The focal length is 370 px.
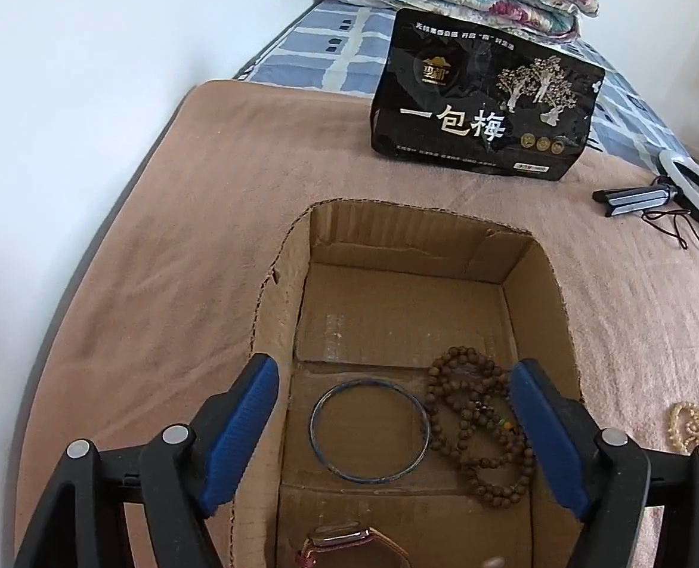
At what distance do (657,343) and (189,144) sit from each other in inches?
19.93

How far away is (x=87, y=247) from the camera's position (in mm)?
268

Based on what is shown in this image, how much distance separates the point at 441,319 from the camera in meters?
0.252

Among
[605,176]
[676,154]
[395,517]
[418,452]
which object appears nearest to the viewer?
[395,517]

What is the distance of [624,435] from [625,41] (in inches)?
68.79

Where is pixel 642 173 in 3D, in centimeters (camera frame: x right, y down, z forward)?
(44.7, -16.7, 41.4)

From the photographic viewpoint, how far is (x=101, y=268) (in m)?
0.250

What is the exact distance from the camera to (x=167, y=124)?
0.356 meters

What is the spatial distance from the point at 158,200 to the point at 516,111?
0.350 metres

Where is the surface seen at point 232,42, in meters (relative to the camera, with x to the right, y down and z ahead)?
(-0.186, -0.354, 0.444)

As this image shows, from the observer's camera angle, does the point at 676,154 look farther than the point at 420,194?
Yes

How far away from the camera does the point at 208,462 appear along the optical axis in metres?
0.070

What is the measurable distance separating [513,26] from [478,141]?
2.499 ft

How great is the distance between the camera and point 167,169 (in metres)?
0.317

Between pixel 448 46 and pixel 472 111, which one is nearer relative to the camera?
pixel 448 46

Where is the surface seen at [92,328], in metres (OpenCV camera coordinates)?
(-0.192, 0.035, 0.223)

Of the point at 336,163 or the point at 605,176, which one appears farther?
the point at 605,176

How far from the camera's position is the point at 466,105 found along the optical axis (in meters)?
0.304

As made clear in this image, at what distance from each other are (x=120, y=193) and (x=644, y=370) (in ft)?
1.684

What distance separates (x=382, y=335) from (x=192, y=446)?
178 millimetres

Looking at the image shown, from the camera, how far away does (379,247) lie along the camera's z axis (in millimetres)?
257

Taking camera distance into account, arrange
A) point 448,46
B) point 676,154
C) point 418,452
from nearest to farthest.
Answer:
point 418,452 → point 448,46 → point 676,154

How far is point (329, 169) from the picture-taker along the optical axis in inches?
13.25
